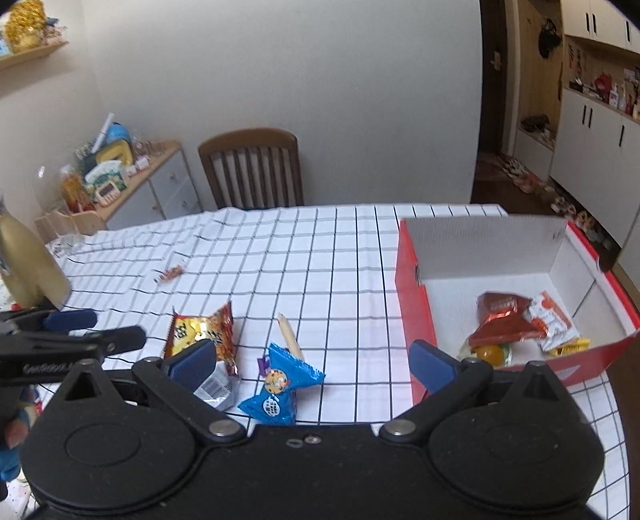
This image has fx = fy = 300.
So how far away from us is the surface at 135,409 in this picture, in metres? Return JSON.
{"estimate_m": 0.055}

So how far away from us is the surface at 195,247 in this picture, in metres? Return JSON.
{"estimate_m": 0.534}

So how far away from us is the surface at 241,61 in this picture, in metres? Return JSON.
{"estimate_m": 0.877}

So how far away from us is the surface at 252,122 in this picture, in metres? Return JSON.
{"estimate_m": 1.051}

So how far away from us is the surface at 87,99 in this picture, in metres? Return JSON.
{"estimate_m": 0.812}

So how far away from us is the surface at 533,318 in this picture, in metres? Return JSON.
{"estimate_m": 0.295}

